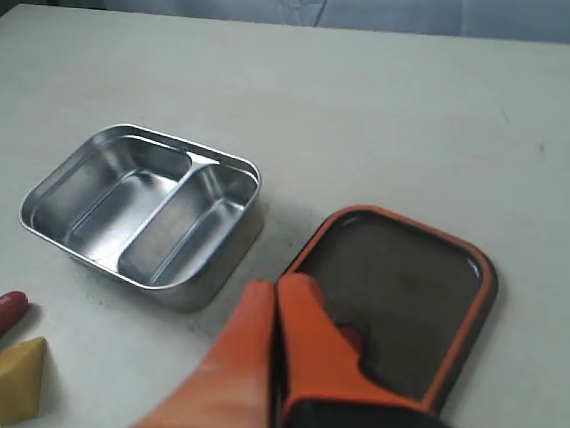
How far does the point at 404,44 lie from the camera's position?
637 mm

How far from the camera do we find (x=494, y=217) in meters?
0.444

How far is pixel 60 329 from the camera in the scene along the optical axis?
0.453m

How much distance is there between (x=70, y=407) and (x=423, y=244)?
31.9 cm

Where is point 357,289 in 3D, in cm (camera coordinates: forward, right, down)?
(42.1, 6.0, 6.3)

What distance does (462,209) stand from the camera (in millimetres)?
455

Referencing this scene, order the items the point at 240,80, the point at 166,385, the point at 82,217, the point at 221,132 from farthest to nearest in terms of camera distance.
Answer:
the point at 240,80, the point at 221,132, the point at 82,217, the point at 166,385

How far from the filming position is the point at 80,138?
633 millimetres

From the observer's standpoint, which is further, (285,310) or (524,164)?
(524,164)

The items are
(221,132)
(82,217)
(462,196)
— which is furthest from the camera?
(221,132)

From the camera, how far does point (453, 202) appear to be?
461mm

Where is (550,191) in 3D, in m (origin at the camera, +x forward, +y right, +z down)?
(0.451, 0.237, -0.020)

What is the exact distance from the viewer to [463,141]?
0.509 m

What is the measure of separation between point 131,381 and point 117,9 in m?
0.840

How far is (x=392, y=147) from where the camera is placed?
1.711ft

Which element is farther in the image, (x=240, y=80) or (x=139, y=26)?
(x=139, y=26)

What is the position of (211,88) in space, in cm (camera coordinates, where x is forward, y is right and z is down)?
(65.4, -9.8, -16.9)

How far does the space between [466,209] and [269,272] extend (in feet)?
0.612

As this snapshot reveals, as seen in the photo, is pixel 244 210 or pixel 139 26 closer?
pixel 244 210

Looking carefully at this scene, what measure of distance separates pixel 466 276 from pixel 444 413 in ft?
0.359

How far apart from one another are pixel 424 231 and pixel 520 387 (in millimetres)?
137

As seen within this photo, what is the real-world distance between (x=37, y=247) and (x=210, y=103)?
0.870 ft

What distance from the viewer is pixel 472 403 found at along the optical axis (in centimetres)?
35.2
